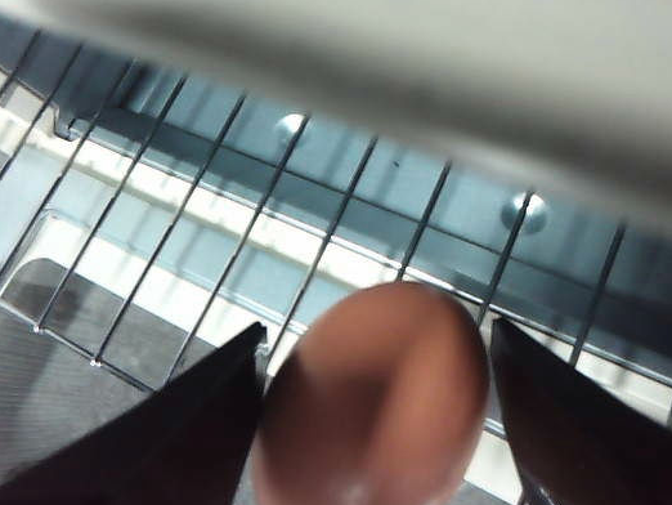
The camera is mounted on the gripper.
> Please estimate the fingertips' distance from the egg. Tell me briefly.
That's about 0.024 m.
